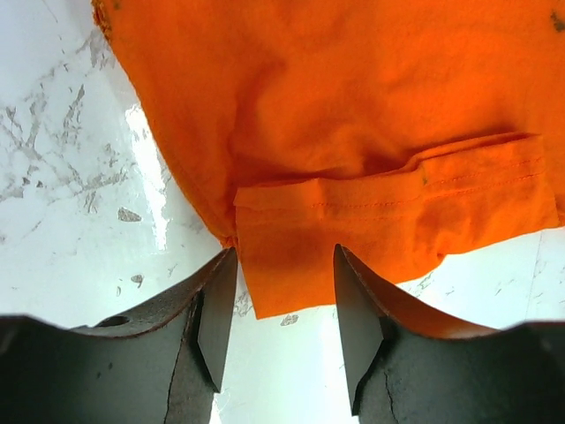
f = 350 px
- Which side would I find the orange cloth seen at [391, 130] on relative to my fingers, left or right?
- right
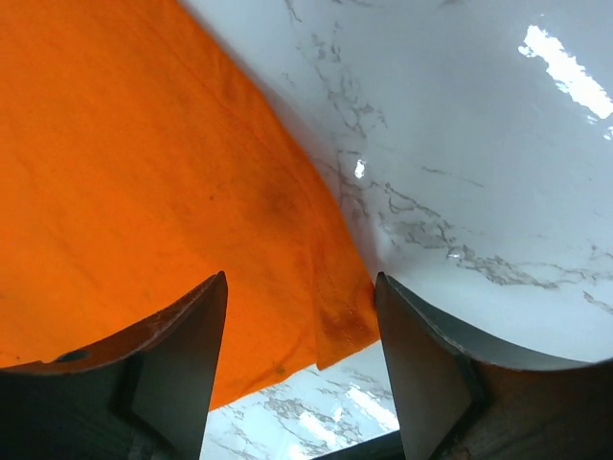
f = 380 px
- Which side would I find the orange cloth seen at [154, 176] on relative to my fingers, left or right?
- left
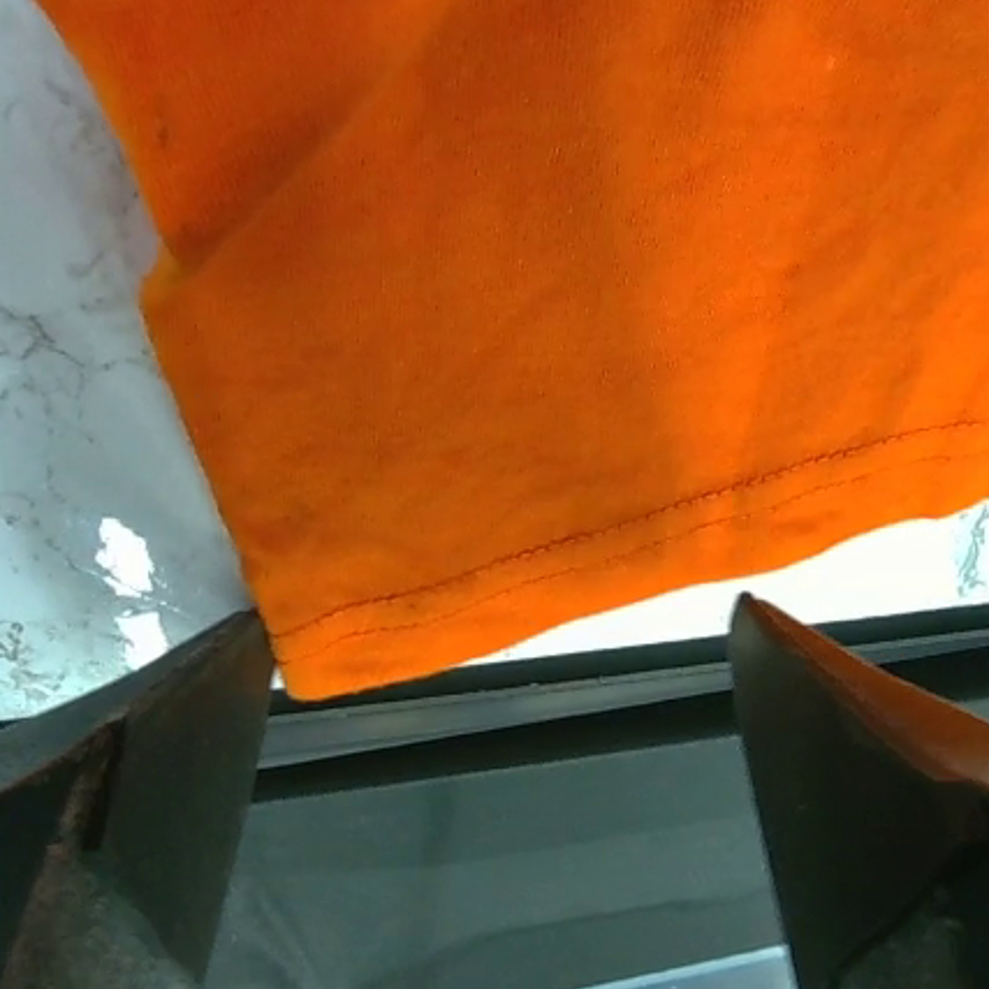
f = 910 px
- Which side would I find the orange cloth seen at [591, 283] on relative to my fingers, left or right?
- right
